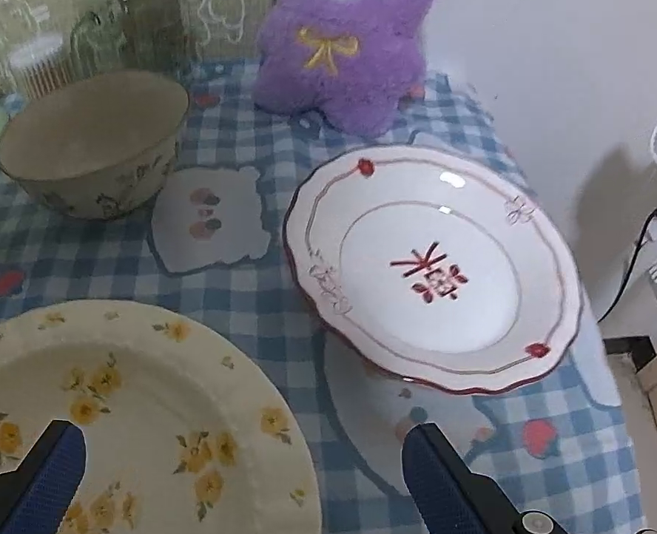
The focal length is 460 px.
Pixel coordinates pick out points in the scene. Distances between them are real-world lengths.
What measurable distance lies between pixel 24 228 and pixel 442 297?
0.933 feet

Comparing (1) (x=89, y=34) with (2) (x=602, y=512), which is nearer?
(2) (x=602, y=512)

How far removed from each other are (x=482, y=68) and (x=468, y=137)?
147 mm

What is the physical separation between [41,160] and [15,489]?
0.842 feet

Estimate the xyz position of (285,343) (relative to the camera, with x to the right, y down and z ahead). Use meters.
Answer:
(-0.023, 0.040, 0.238)

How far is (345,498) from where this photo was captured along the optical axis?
7.48 inches

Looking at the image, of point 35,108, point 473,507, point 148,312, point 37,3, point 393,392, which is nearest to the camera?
point 473,507

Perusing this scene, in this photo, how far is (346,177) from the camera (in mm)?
285

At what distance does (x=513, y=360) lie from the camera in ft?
0.705

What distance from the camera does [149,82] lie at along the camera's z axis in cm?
27.9

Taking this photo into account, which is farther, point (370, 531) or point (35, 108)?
point (35, 108)

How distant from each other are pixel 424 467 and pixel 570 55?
53.0 centimetres

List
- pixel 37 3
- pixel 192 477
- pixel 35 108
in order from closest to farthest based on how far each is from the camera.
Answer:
pixel 192 477
pixel 35 108
pixel 37 3

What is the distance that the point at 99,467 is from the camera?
0.177 meters

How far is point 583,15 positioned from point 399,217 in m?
0.376

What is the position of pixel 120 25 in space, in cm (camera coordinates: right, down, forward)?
(-14.9, -19.0, 28.8)

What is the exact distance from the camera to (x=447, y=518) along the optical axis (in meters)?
0.086

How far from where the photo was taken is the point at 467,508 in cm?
7.9

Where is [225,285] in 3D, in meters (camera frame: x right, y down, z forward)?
(-0.059, 0.010, 0.257)

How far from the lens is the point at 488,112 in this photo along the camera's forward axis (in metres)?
0.508

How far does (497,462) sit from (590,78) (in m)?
0.490

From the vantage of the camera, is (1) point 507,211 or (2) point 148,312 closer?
(2) point 148,312

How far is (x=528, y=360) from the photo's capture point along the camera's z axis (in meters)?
0.212
